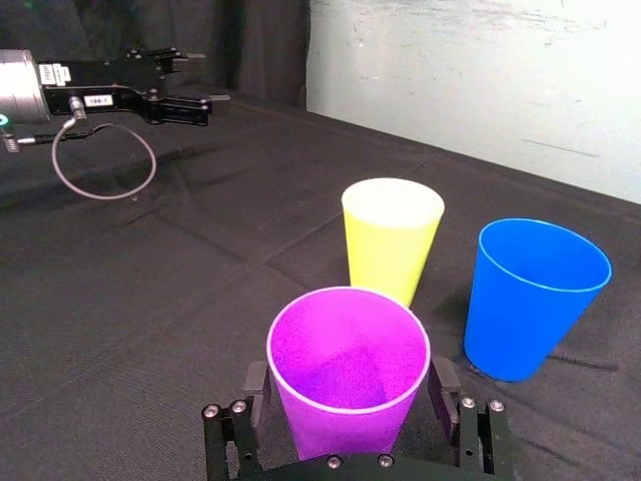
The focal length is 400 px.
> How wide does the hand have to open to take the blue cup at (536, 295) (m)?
0.059 m
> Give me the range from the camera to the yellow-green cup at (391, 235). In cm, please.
22.5 cm
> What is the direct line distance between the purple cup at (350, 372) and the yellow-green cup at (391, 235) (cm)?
7.8 cm
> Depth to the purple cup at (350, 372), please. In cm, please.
20.5 cm
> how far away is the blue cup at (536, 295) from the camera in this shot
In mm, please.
183 mm
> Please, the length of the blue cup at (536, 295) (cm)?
9.3 cm
